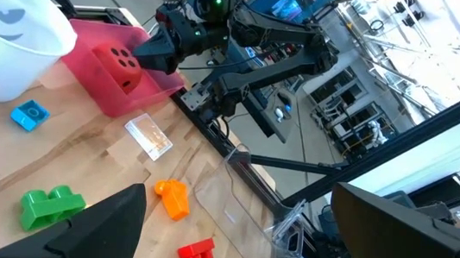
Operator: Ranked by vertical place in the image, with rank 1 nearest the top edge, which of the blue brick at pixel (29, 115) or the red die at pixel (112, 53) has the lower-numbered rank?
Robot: the red die
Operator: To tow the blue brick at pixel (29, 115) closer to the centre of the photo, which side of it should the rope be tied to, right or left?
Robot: right
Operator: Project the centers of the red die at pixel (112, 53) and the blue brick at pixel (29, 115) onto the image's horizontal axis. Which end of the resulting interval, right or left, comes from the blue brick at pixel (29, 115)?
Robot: left
